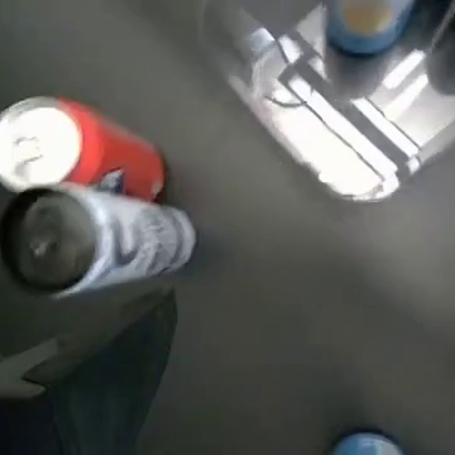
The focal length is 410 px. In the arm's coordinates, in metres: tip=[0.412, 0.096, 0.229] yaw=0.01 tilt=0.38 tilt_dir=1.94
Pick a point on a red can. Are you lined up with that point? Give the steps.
Red can: pixel (67, 149)
Where the gripper would land: (337, 251)
Offset right in the picture ≈ -0.153 m
Offset up in the picture ≈ 0.065 m
Picture right, in the arm's axes = (cos(yaw), sin(yaw)) = (cos(0.01), sin(0.01)) = (1.000, 0.010)
Picture up, in the arm's axes = (-sin(yaw), cos(yaw)) = (-0.010, 1.000)
Move = offset right × picture right + offset up × picture up = -0.153 × (1.000, 0.010) + 0.065 × (-0.010, 1.000) = (-0.154, 0.063) m
New position = tip + move = (0.412, 0.096) + (-0.154, 0.063) = (0.258, 0.159) m
Distance to move = √((-0.154)² + 0.063²) = 0.166 m
Lined up (within 0.02 m)? 0.166 ≥ 0.02, so no
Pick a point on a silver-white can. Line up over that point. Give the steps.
Silver-white can: pixel (94, 240)
Where the gripper would land: (337, 251)
Offset right in the picture ≈ -0.116 m
Offset up in the picture ≈ 0.012 m
Picture right, in the arm's axes = (cos(yaw), sin(yaw)) = (cos(0.01), sin(0.01)) = (1.000, 0.010)
Picture up, in the arm's axes = (-sin(yaw), cos(yaw)) = (-0.010, 1.000)
Move = offset right × picture right + offset up × picture up = -0.116 × (1.000, 0.010) + 0.012 × (-0.010, 1.000) = (-0.116, 0.011) m
New position = tip + move = (0.412, 0.096) + (-0.116, 0.011) = (0.296, 0.107) m
Distance to move = √((-0.116)² + 0.011²) = 0.117 m
Already lined up (within 0.02 m)? 0.117 ≥ 0.02, so no
